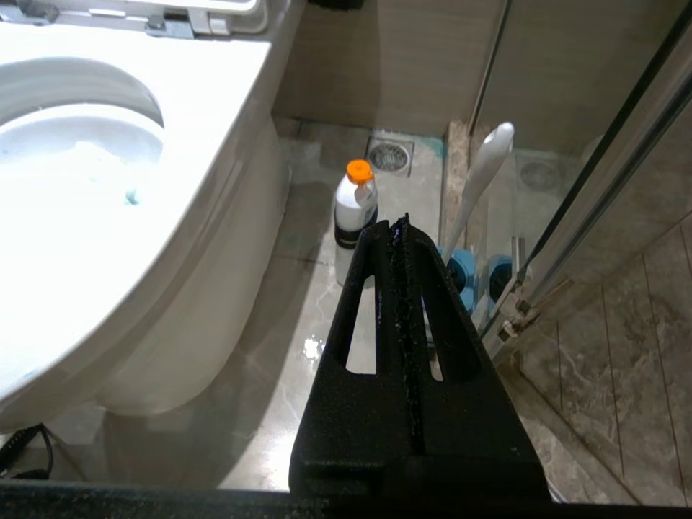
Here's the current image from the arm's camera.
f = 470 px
Query: The surface at (273,231) vs the surface at (42,159), which is nearer the lens?
a. the surface at (273,231)
b. the surface at (42,159)
Result: b
Query: The surface at (535,406) vs the surface at (98,360): is the first one farther from the camera?
a. No
b. Yes
Result: b
Query: Give me the direct distance from the surface at (62,24) to the surface at (42,159).
a. 28.0 cm
b. 16.1 cm
c. 9.2 cm
Result: b
Query: Tell me the distance from the viewpoint to the surface at (125,237).
a. 145.3 cm
b. 75.3 cm
c. 39.0 cm
d. 280.3 cm
Result: c
Query: Estimate, in the real 3D scene, the distance from the surface at (125,237) to the surface at (98,360).
a. 23.8 cm
b. 36.1 cm
c. 15.7 cm
d. 10.4 cm
Result: d
Query: At what distance from the camera does the surface at (96,184) appear?
a. 61.0 cm
b. 29.5 cm
Result: a
Query: How far from the camera would you say the surface at (62,24) is?
a. 22.1 cm
b. 34.3 cm
c. 53.4 cm
Result: c
